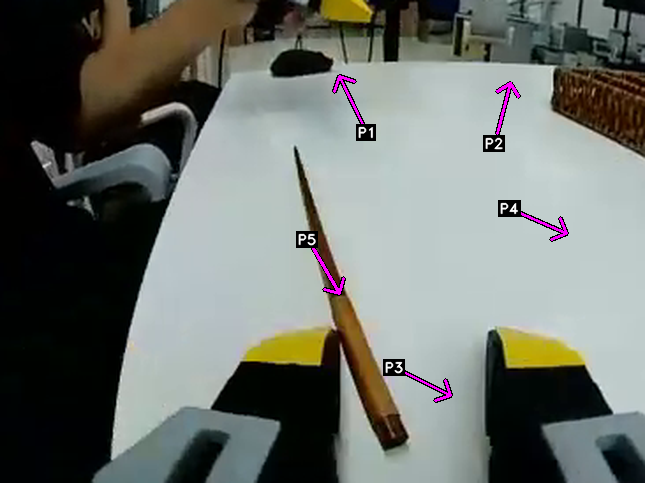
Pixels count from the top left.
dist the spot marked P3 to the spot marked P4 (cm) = 12.0
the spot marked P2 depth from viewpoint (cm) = 47.0
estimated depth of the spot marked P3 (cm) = 11.2
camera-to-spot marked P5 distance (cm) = 15.2
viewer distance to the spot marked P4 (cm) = 17.1
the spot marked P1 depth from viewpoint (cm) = 51.4
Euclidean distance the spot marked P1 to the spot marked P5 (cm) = 44.8
